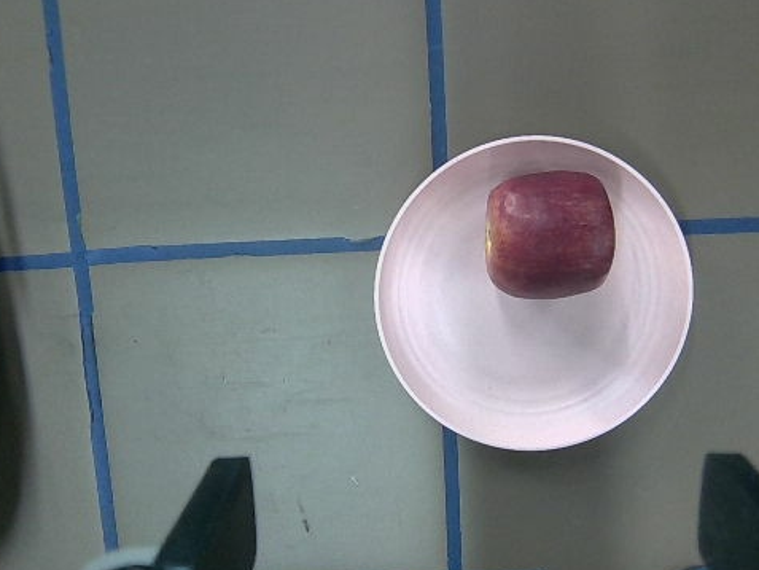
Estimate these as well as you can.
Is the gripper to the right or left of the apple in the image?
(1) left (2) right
1
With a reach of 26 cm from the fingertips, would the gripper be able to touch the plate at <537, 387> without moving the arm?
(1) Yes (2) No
2
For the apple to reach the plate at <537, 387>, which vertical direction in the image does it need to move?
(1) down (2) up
1
